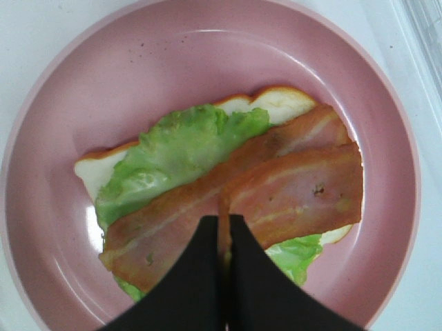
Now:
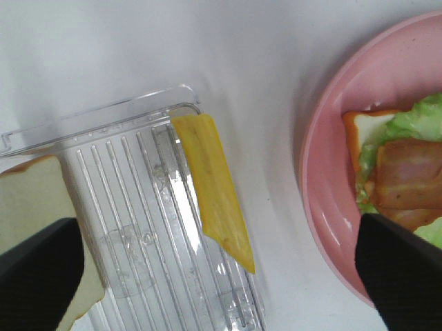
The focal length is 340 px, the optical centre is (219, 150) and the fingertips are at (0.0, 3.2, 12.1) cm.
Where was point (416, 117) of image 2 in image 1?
[149, 150]
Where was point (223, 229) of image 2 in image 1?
out of view
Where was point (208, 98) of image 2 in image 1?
out of view
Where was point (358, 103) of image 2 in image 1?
[97, 140]
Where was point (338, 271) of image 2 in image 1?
out of view
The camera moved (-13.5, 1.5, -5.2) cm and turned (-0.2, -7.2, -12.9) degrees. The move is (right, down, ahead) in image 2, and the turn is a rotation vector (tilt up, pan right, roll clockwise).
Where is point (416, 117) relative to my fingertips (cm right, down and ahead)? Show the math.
Match in image 1: (149, 150)
Lens distortion: small
Corrected for the turn = (149, 150) rotated by (0.2, 7.2, 12.9) degrees = (194, 138)
Shift in x = 194 - 416 = -222 px
Pixels from centre = 194 - 219 = -25 px
Depth = (focal length * move right - pixels from centre * move ahead) / shift = (340 * (-13.5) - (-25) * (-5.2)) / (-222) = (-4590 - 130) / (-222) = -4720 / (-222) = 21.3 cm
Right of the camera ~ 12.2 cm
Down from the camera ~ -2.0 cm
Offset = (right, down, depth) - fingertips = (12.2, -2.0, 21.3) - (0.0, 3.2, 12.1) = (12.2, -5.2, 9.2) cm
If I closed now, would that point be between the fingertips? no
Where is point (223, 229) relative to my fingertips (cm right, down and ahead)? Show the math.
Match in image 1: out of view, so can't triangulate
Estimated depth ~ 20.3 cm
Right of the camera = (x - centre x) * depth / focal length = (223 - 219) * 20.3 / 340 = 0.2 cm
Down from the camera = (y - centre y) * depth / focal length = (229 - 150) * 20.3 / 340 = 4.7 cm
Offset = (right, down, depth) - fingertips = (0.2, 4.7, 20.3) - (0.0, 3.2, 12.1) = (0.2, 1.5, 8.2) cm
If I closed now, would that point be between the fingertips? no
